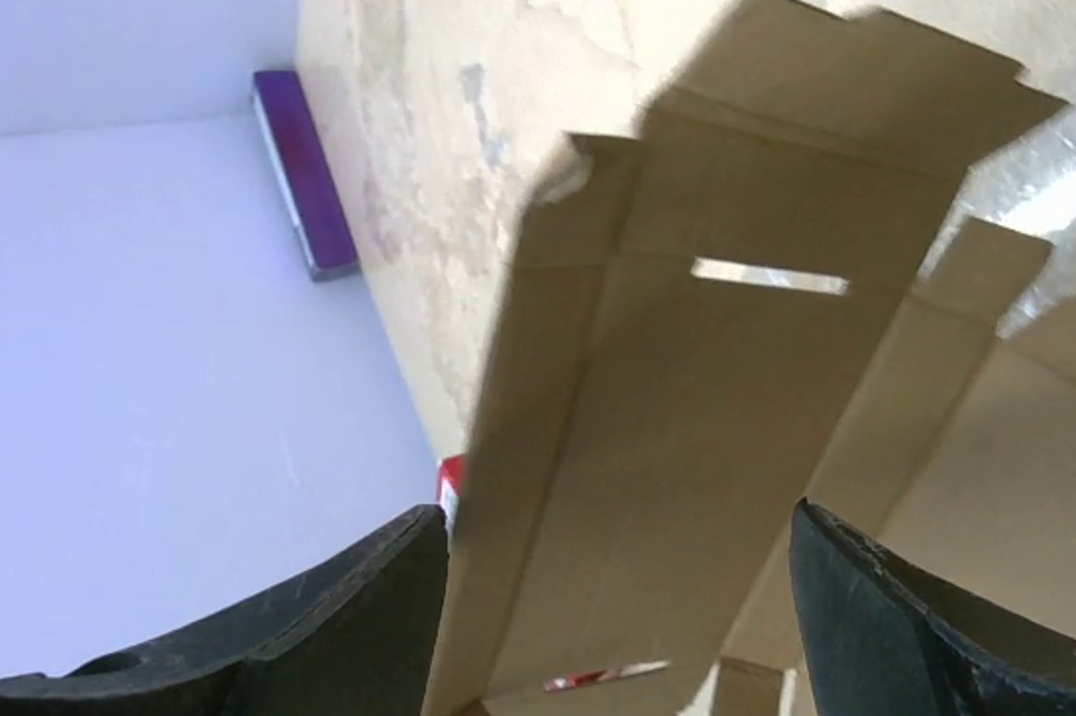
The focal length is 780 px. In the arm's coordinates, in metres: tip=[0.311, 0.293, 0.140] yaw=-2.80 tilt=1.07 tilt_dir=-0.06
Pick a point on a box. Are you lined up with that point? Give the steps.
Box: pixel (660, 409)
Where the gripper would land if it went straight down: (951, 400)
Offset right in the picture ≈ -0.016 m
Offset up in the picture ≈ 0.011 m
Picture right, in the arm's axes = (cos(yaw), sin(yaw)) = (cos(-2.80), sin(-2.80)) = (-0.942, -0.335)
Picture up, in the arm's axes = (-sin(yaw), cos(yaw)) = (0.335, -0.942)
Move = offset right × picture right + offset up × picture up = -0.016 × (-0.942, -0.335) + 0.011 × (0.335, -0.942) = (0.019, -0.005) m
Target = tip + move = (0.311, 0.293) + (0.019, -0.005) = (0.330, 0.288) m
Distance to move = √(0.019² + (-0.005)²) = 0.01965 m
Lined up (within 0.02 m)? 0.01965 < 0.02, so yes
